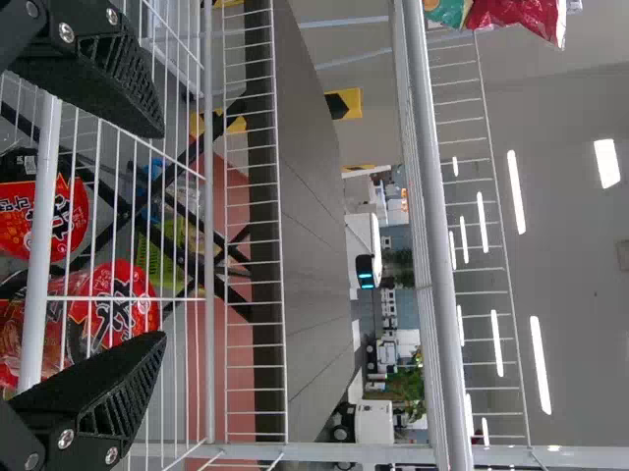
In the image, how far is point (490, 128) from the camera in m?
1.834

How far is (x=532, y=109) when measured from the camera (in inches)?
66.23

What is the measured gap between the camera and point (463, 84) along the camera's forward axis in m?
1.524

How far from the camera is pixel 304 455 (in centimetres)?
45.3

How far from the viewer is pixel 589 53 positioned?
142.9cm

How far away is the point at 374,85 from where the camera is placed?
5.268ft

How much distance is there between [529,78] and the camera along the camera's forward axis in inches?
57.73
